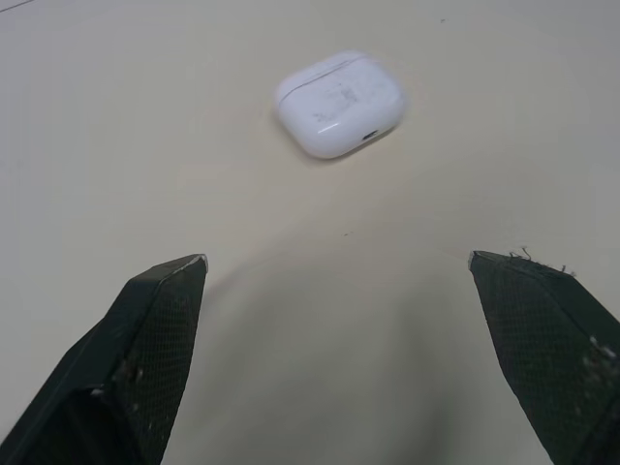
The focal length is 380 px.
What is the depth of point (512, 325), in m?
0.081
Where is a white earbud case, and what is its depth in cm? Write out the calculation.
Location: (341, 102)
Edges: (288, 131), (390, 75)
Size in pixels = √((390 - 288)² + (131 - 75)²) = 116 px
Actual size ≈ 4.9 cm
Depth = focal length × actual size / size in pixels = 380 × 4.9 / 116 = 16.1 cm
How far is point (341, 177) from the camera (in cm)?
15.5
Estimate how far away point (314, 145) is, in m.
0.146
